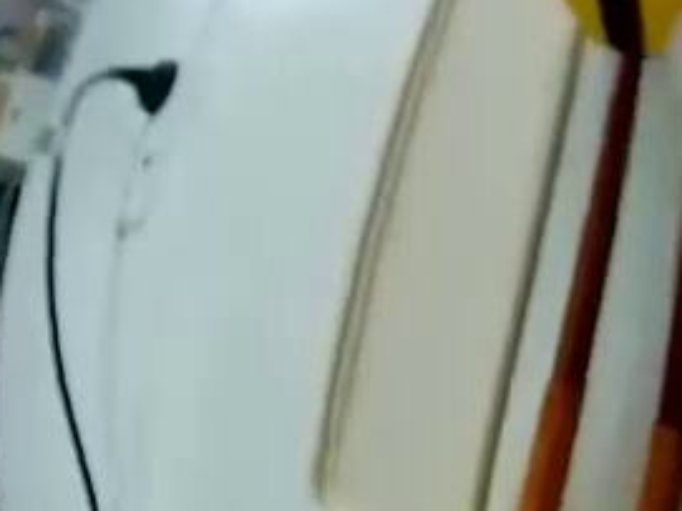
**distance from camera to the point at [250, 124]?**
9.2 in, roughly.

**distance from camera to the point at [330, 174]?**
7.3 in, roughly.

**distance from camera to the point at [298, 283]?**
7.2 in, roughly.

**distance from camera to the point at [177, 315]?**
9.5 in, roughly.

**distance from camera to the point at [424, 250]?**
5.8 in, roughly.

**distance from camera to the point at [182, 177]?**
10.6 in, roughly.

